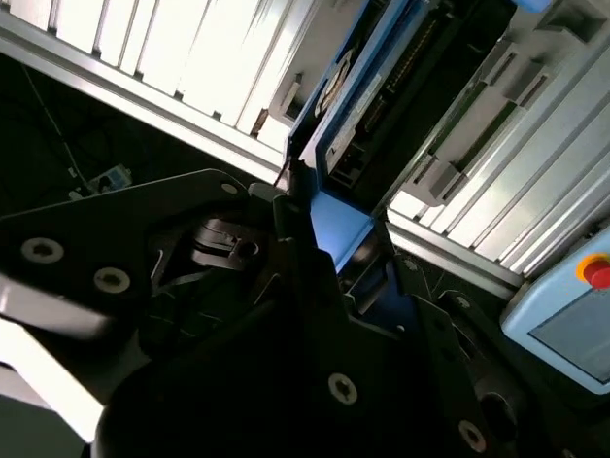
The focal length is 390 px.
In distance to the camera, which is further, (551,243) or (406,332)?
(551,243)

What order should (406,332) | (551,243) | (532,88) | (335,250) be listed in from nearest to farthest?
1. (406,332)
2. (335,250)
3. (532,88)
4. (551,243)

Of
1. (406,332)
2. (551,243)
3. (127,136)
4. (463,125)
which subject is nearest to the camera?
(406,332)

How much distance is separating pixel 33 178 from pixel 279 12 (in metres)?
1.308

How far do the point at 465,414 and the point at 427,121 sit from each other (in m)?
0.087

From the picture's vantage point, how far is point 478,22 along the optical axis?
11.2 centimetres

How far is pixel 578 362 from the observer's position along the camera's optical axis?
1.604 feet

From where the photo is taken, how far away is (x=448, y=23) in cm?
11.4

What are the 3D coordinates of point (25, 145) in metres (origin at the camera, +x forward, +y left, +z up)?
(1.229, 0.908, 0.271)

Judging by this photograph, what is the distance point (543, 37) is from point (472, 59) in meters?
0.275

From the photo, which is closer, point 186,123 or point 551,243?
point 186,123

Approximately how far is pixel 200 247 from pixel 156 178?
1285 millimetres

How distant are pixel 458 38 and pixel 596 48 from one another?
1.069 ft

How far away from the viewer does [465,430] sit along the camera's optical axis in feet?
0.227

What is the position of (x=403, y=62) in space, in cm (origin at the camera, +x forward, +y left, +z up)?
(12.2, -3.1, 5.3)

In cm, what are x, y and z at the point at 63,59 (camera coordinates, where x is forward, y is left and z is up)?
(34.9, 22.3, 15.6)

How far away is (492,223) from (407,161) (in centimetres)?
34.9

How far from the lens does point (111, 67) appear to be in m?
0.350

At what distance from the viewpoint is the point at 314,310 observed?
8.0 centimetres

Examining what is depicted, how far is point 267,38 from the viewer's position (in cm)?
33.8

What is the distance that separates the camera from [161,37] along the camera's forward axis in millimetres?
338

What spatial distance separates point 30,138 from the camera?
1219 millimetres

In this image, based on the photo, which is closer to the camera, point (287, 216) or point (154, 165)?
point (287, 216)
